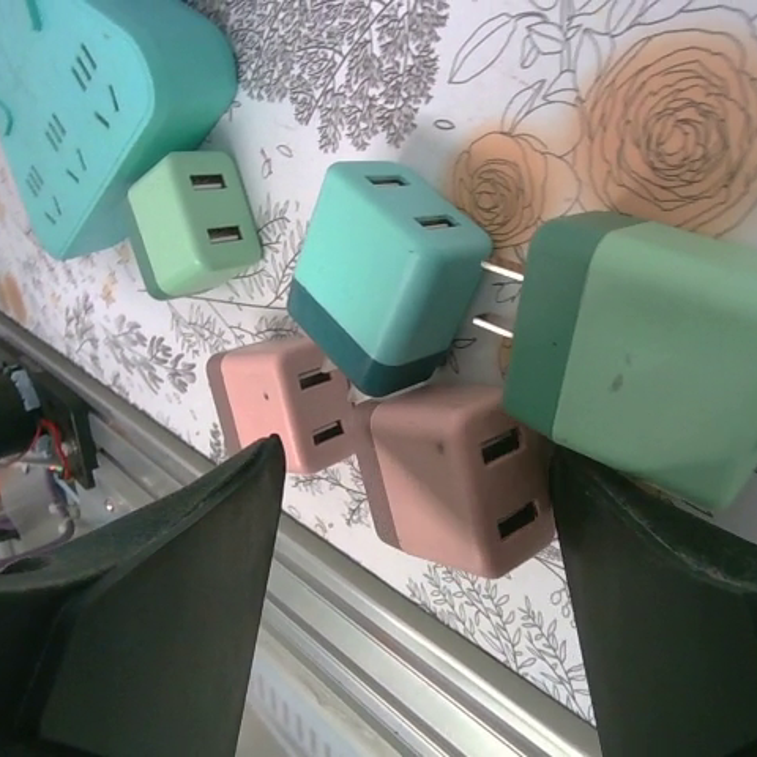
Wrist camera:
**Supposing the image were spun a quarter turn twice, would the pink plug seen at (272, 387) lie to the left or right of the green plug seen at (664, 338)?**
right

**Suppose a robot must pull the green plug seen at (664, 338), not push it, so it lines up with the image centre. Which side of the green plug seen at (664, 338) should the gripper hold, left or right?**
left

